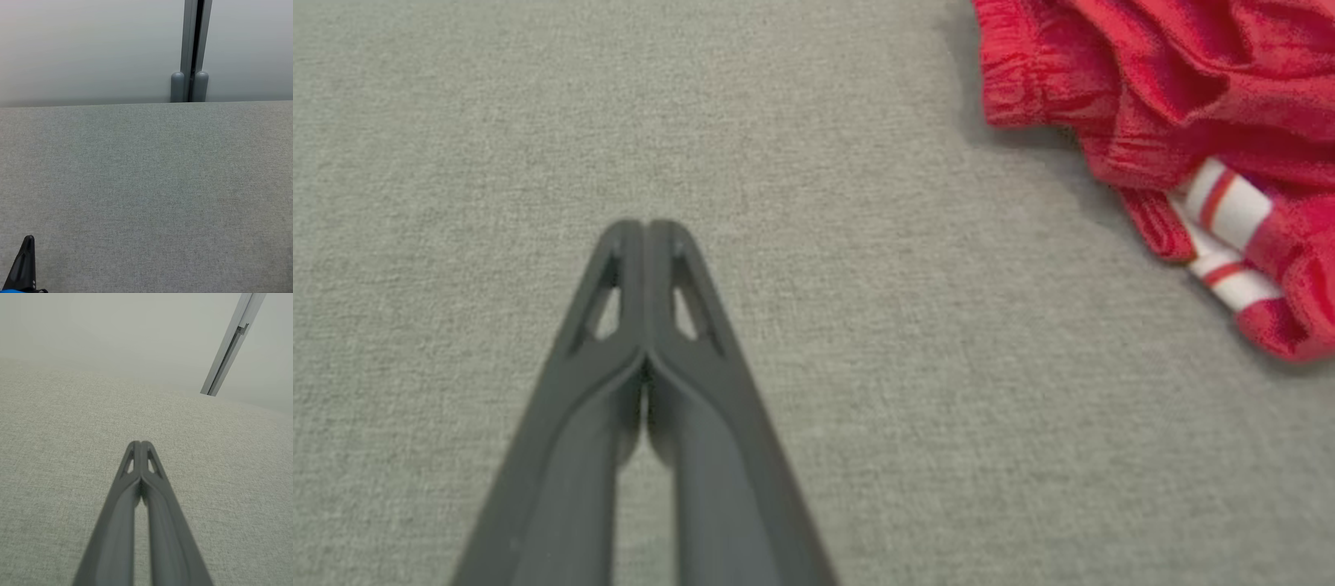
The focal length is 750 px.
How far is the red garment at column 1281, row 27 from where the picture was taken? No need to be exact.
19 cm.

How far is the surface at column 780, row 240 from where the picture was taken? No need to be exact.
22 cm.

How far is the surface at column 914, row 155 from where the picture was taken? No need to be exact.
25 cm.

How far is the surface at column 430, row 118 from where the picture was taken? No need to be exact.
26 cm.

